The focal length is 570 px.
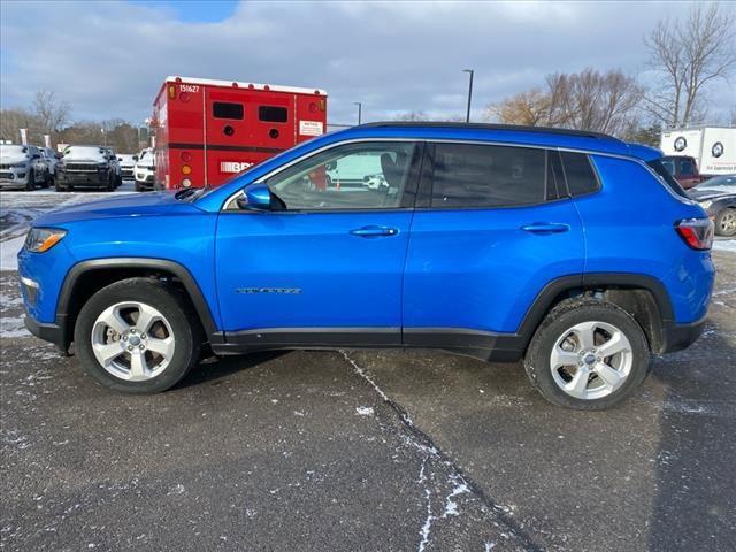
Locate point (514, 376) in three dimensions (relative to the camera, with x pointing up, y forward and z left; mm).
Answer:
(-752, 4227, -1095)

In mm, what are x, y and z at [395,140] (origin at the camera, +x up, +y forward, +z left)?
(855, 3580, -171)

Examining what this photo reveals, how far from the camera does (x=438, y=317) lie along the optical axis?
3568 mm

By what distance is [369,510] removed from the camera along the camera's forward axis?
2.62 metres

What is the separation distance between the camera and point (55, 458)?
3004mm

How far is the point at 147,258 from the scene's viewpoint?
137 inches

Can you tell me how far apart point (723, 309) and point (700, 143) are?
22.9 meters

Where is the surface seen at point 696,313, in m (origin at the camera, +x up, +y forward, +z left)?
(-0.24, 3.64, -2.11)

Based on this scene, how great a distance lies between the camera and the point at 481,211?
3477 mm

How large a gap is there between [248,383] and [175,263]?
104cm

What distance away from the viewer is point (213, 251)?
3453 mm

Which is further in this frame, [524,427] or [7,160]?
[7,160]

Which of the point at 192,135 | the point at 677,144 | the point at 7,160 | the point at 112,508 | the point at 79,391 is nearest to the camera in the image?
the point at 112,508

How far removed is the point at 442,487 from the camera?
9.23ft

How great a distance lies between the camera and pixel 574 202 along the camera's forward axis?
3484mm

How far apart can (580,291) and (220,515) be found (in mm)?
2546

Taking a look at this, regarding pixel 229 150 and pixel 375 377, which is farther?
pixel 229 150

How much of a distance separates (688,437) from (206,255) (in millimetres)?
3097

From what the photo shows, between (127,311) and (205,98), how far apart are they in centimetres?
593

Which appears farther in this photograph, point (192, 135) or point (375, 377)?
point (192, 135)

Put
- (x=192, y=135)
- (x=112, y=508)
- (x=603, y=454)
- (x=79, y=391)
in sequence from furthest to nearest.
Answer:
(x=192, y=135) > (x=79, y=391) > (x=603, y=454) > (x=112, y=508)

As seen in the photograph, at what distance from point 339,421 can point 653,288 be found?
2116 millimetres

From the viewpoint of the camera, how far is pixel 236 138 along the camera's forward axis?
357 inches
